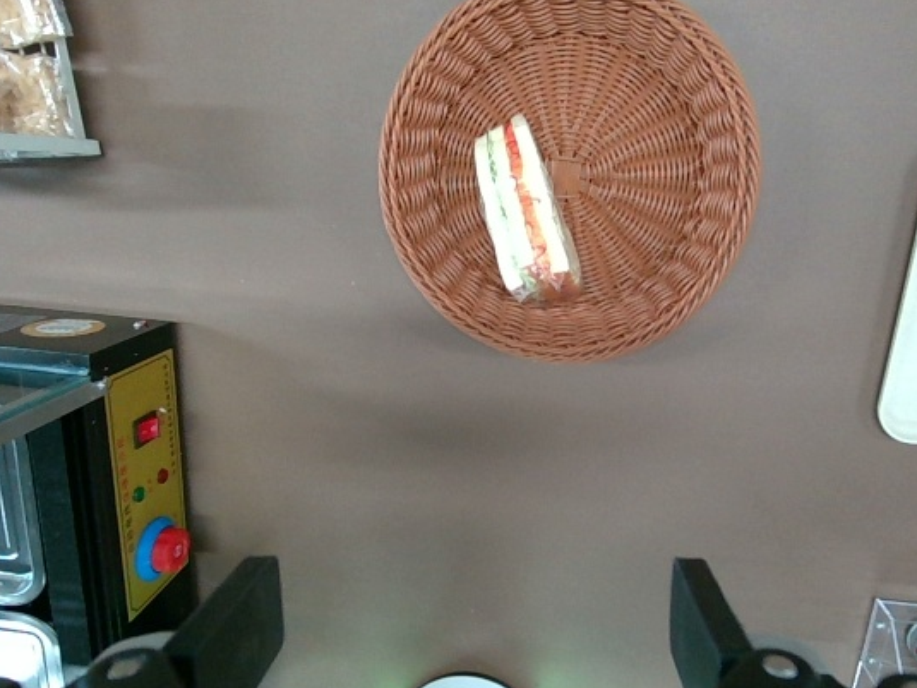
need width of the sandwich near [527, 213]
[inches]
2.1 in.

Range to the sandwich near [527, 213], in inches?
18.7 in.

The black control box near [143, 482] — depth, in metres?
0.590 m.

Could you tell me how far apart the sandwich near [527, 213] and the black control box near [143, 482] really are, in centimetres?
42.1 cm.

